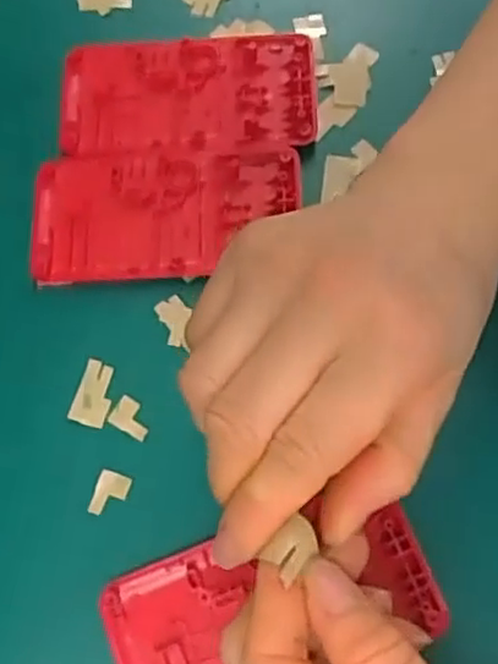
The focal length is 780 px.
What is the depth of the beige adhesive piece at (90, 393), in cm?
33.8
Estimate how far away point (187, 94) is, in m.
0.369
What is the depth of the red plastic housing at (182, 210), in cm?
35.5
